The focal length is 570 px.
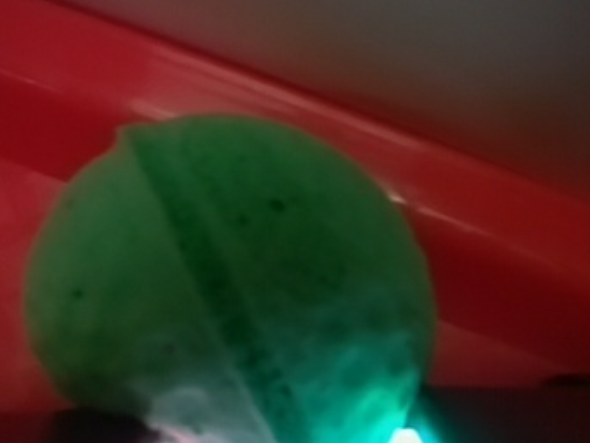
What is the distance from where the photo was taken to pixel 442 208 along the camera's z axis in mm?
73

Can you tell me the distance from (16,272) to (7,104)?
0.022 metres

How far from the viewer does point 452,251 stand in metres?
0.074

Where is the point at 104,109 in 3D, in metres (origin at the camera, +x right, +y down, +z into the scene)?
(-0.023, -0.013, 0.068)

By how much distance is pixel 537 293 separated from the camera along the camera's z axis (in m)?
0.076

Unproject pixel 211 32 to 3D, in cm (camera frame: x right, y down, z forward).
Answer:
(-1.2, -2.8, 8.5)

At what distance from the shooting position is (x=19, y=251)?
76 millimetres

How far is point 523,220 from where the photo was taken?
0.074m

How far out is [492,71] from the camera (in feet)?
0.289

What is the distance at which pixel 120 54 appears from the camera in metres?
0.069

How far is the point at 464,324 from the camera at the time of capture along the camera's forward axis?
0.275ft

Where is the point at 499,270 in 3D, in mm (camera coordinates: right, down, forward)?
(27, 6, 75)

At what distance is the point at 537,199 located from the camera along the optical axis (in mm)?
76
